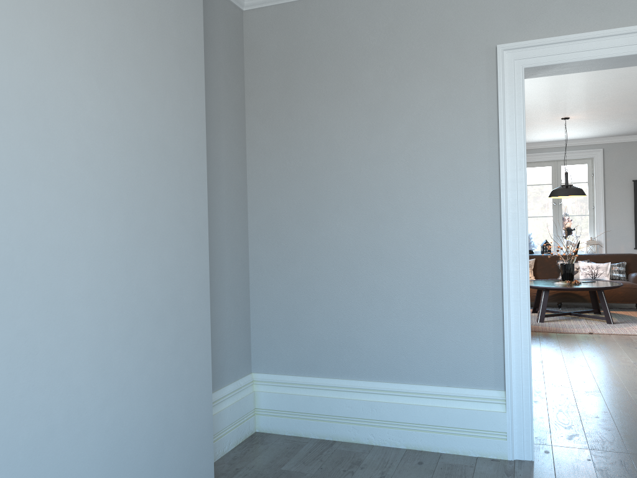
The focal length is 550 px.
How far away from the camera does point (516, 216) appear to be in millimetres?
2916

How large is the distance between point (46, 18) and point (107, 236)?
2.36 feet

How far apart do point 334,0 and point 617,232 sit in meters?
7.76

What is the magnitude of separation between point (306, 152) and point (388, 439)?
1.75 meters

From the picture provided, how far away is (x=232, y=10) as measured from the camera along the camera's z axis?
3.38 m

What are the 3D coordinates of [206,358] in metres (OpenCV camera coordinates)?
(-0.51, 0.56, 2.51)

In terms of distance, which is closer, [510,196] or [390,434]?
[510,196]

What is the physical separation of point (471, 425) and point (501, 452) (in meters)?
0.20

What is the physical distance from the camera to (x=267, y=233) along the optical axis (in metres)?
3.46

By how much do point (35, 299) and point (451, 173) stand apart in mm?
2182

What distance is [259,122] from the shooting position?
3.47 meters

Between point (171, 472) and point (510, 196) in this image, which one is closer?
point (171, 472)

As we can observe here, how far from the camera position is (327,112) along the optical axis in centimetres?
331

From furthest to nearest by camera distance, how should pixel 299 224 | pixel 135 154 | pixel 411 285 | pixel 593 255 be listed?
pixel 593 255 → pixel 299 224 → pixel 411 285 → pixel 135 154

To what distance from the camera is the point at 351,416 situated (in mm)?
3222

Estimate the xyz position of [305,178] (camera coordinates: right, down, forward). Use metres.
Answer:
(-0.08, -0.35, 3.36)

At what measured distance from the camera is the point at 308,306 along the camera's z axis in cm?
336

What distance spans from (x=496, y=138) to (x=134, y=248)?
6.44 ft

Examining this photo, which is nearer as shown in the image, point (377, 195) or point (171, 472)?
point (171, 472)

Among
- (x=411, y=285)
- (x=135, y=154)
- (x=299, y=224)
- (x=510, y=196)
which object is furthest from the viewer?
(x=299, y=224)

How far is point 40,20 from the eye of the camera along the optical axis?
5.53 feet

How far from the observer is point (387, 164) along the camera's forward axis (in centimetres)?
318

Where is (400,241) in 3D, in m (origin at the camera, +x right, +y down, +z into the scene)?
(0.47, 0.03, 3.16)
